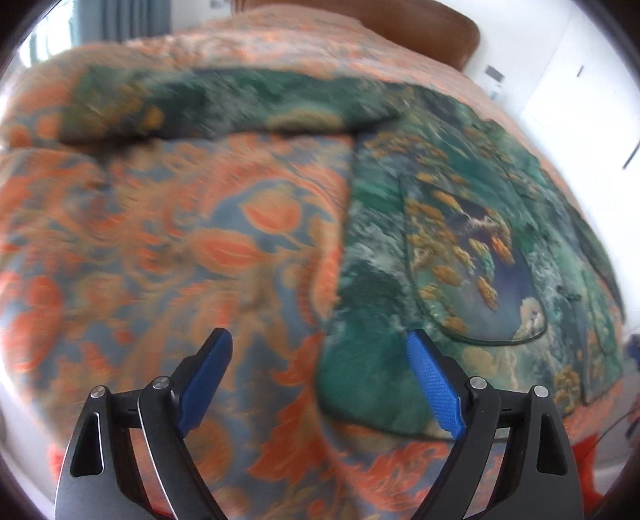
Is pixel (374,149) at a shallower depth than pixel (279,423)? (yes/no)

no

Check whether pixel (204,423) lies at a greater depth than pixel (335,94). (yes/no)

no

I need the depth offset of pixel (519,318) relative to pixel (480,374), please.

It's 0.024 metres deeper.

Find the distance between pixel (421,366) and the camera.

Somewhere near 0.090 metres.

